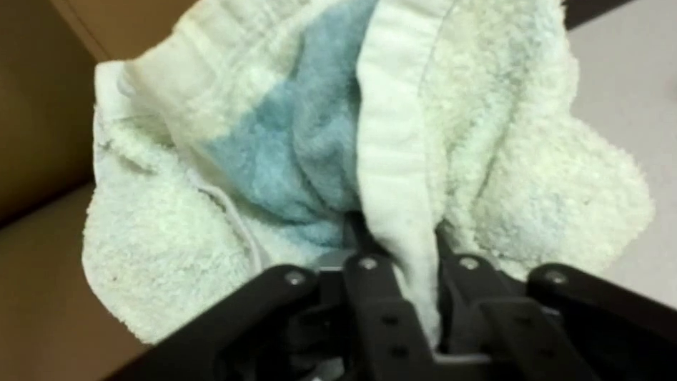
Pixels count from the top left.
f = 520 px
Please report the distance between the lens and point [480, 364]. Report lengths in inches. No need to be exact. 4 inches
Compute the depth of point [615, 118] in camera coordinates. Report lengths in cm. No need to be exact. 61 centimetres
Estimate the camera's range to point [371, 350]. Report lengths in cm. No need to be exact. 9 centimetres
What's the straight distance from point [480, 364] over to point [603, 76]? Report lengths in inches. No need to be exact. 26 inches
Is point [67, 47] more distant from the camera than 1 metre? no
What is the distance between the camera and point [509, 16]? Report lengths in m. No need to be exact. 0.14 metres
